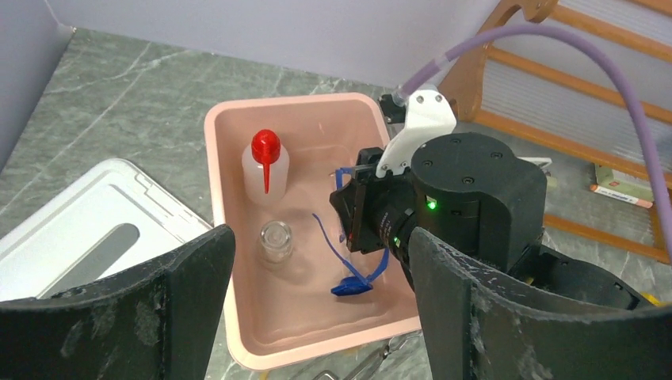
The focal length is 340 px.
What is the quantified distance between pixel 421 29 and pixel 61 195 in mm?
562

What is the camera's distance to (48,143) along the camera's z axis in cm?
48.3

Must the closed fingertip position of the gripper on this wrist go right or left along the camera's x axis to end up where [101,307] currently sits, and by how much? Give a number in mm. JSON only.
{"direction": "left", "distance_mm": 38}

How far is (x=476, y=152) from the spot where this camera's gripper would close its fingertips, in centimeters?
10.9

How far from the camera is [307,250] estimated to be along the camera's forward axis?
49.5 centimetres

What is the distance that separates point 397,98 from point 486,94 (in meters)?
0.346

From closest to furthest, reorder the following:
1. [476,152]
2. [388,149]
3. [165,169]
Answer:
[476,152], [388,149], [165,169]

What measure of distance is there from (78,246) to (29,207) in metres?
0.092

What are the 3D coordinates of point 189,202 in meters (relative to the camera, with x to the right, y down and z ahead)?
(-0.210, 0.015, 0.491)

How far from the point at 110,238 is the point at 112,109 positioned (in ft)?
0.691

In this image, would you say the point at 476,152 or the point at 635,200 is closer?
the point at 476,152

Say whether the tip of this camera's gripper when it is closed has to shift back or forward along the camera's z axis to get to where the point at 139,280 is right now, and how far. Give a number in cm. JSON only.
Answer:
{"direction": "back", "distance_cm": 6.6}

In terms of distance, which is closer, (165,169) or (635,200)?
(165,169)

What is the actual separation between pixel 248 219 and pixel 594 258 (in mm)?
595

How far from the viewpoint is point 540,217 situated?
0.640 ft

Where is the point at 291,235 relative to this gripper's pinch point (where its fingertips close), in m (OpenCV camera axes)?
(-0.047, 0.035, 0.262)

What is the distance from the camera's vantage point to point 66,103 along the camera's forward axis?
0.512 meters

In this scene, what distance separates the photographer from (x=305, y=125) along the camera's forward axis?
462 mm

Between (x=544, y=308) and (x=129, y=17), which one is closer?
(x=544, y=308)

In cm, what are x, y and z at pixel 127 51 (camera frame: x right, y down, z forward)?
(-34.8, -23.7, 56.6)

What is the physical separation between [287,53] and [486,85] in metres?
0.334

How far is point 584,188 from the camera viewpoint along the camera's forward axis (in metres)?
0.649

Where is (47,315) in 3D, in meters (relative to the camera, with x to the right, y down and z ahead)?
(-0.044, 0.019, 0.052)

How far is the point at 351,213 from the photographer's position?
1.052 ft

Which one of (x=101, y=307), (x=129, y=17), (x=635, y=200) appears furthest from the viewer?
(x=635, y=200)

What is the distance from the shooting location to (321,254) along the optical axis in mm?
496

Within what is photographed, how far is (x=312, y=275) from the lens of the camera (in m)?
0.482
